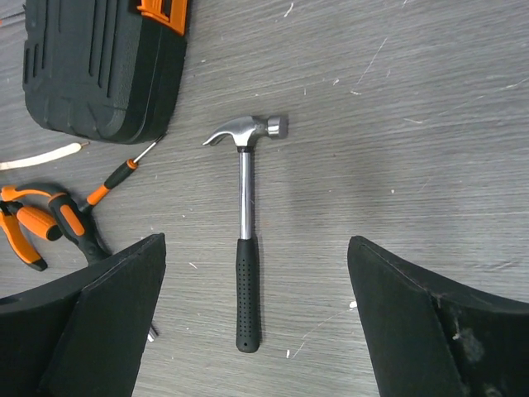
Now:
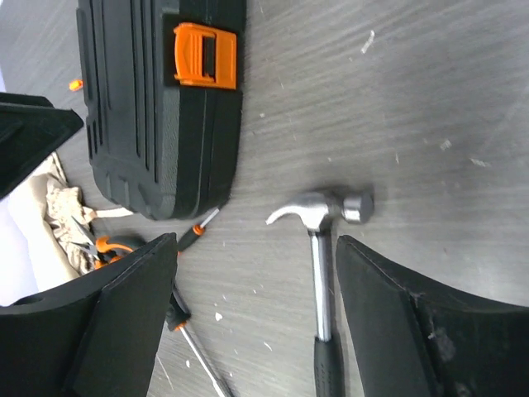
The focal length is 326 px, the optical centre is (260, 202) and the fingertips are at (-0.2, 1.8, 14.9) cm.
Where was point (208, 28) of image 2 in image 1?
out of view
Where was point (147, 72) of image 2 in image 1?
[110, 0]
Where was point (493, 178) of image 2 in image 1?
[363, 102]
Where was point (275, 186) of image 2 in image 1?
[210, 119]
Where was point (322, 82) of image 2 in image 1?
[255, 36]
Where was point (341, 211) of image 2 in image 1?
[265, 128]
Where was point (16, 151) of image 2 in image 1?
out of view
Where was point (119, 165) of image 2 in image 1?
[64, 87]
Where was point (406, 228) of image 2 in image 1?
[309, 142]
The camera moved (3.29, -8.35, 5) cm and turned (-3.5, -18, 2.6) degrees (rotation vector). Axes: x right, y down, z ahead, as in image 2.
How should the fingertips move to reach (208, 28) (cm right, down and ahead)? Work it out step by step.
Match in image 1: out of view, so can't triangulate
Depth ≈ 20.8 cm
Right of the camera = (x - centre x) × depth / focal length = (208 - 260) × 20.8 / 326 = -3.3 cm
Down from the camera = (y - centre y) × depth / focal length = (28 - 202) × 20.8 / 326 = -11.1 cm
From the fingertips = (right, down, depth) - fingertips = (-3.3, -11.1, 20.8) - (-0.2, 1.8, 14.9) = (-3.1, -12.9, 5.9) cm
If I closed now, would that point be between the fingertips? no
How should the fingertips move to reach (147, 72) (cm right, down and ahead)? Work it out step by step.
Match in image 1: (110, 0)
Lens distortion: small
With the camera's turn undone = (110, 0) rotated by (3.5, 18, -2.6) degrees = (210, -4)
Shift in y = -4 - 72 = -76 px
Pixels from centre = -4 - 202 = -206 px
Depth = (focal length × move down - pixels from centre × move ahead) / shift = (326 × (-8.35) - (-206) × 5) / (-76) = (-2722.1 - (-1030)) / (-76) = -1692.1 / (-76) = 22.3 cm
Right of the camera = (x - centre x) × depth / focal length = (147 - 260) × 22.3 / 326 = -7.7 cm
Down from the camera = (y - centre y) × depth / focal length = (72 - 202) × 22.3 / 326 = -8.9 cm
From the fingertips = (right, down, depth) - fingertips = (-7.7, -8.9, 22.3) - (-0.2, 1.8, 14.9) = (-7.5, -10.7, 7.4) cm
If I closed now, would that point be between the fingertips? no
